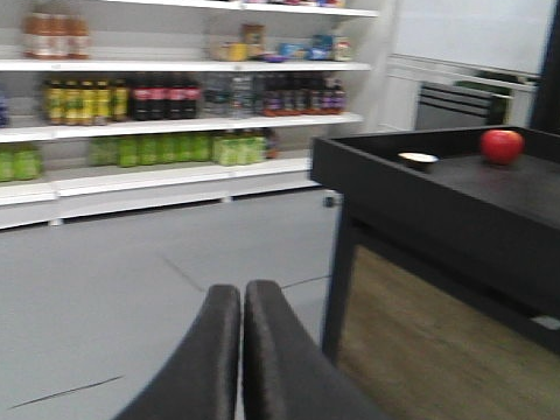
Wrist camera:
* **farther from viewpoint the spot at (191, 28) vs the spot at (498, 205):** The spot at (191, 28).
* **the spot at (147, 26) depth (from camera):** 2.9 metres.
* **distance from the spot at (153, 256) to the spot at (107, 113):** 0.8 metres.
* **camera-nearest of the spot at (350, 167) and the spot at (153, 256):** The spot at (350, 167).
